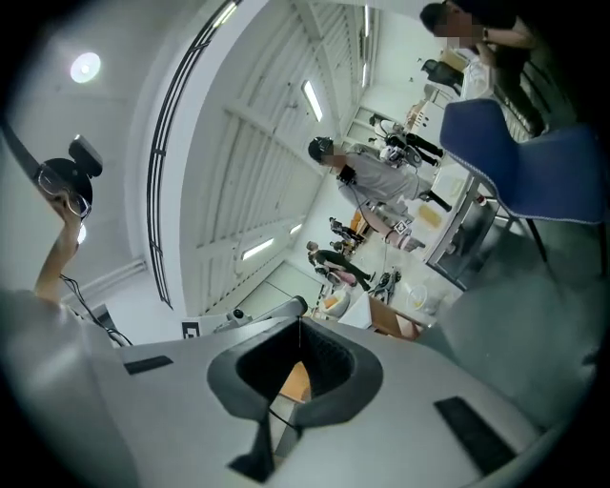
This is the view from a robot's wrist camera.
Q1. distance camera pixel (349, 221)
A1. Around 531 centimeters.

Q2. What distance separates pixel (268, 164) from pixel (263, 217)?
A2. Around 128 centimeters.

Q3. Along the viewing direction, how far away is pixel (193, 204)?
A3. Around 125 centimeters.

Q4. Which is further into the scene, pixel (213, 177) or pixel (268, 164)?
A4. Pixel (268, 164).

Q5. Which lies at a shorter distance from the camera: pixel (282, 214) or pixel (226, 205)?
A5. Pixel (226, 205).

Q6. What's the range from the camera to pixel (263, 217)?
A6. Around 334 centimeters.

